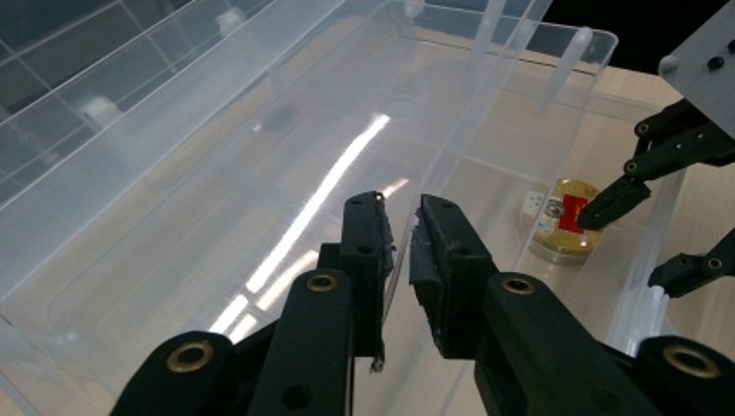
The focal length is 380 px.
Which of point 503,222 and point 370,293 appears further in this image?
point 503,222

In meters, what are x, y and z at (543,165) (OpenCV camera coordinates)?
(0.164, -0.040, 0.350)

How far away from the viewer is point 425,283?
0.277 feet

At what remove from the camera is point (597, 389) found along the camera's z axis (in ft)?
0.161

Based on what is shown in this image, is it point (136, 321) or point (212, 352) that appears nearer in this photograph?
point (212, 352)

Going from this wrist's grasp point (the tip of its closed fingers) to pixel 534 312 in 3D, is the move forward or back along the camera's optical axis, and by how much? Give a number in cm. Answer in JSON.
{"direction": "back", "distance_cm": 4.9}

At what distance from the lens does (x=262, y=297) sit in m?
0.257

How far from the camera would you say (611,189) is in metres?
0.229

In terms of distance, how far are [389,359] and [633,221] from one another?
0.761ft

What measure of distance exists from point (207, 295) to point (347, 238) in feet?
0.676

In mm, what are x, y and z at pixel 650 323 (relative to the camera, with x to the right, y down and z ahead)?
(151, 61, 199)

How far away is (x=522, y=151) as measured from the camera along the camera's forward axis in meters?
0.362

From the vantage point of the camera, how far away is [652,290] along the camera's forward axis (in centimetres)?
20.1

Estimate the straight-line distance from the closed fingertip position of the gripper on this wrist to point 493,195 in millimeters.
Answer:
256

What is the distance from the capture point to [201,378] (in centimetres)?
5.4

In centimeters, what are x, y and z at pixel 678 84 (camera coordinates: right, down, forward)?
(13.4, -5.4, 16.1)

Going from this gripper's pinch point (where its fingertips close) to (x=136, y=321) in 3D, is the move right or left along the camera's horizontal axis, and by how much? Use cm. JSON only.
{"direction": "left", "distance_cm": 16.1}

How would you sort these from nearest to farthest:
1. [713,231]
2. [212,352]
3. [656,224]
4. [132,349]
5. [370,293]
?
[212,352] < [370,293] < [656,224] < [132,349] < [713,231]

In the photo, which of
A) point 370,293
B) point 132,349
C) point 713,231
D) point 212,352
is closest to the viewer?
point 212,352

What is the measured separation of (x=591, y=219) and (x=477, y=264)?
203 mm

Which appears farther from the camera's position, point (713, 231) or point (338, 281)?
point (713, 231)

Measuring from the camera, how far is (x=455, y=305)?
80 mm

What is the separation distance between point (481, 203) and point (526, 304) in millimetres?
286

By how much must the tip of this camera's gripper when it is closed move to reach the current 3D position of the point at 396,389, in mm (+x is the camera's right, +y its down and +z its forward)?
(10, 118, 146)

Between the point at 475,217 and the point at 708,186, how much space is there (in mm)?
202

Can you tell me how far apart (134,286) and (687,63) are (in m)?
0.333

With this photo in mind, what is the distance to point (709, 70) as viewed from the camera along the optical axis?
15.1 cm
